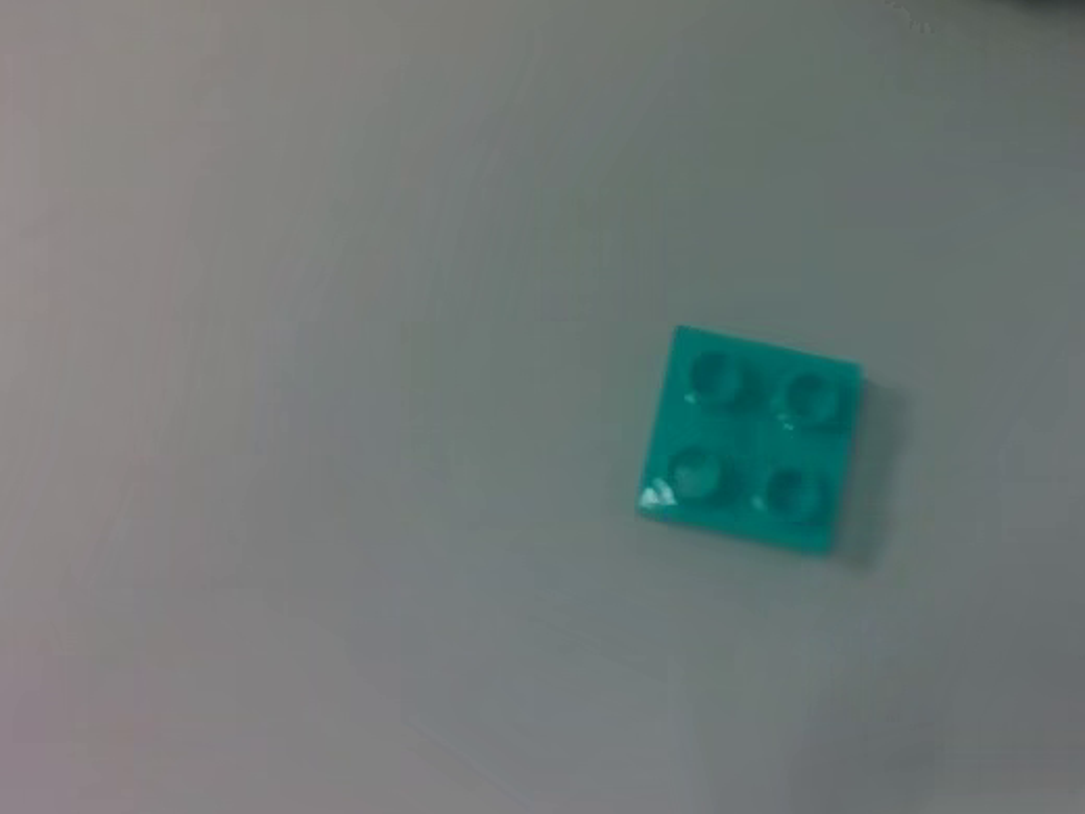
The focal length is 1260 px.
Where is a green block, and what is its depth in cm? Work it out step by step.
Location: (754, 426)
Edge pixels: (655, 419), (848, 462)
Apparent size = sqrt((848 - 655)^2 + (462 - 419)^2) = 198 px
Real size ≈ 3.3 cm
Distance = focal length * real size / apparent size = 1260 * 3.3 / 198 = 21.0 cm
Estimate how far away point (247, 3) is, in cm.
22.9
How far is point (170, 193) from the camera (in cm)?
22.3
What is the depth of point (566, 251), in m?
0.221
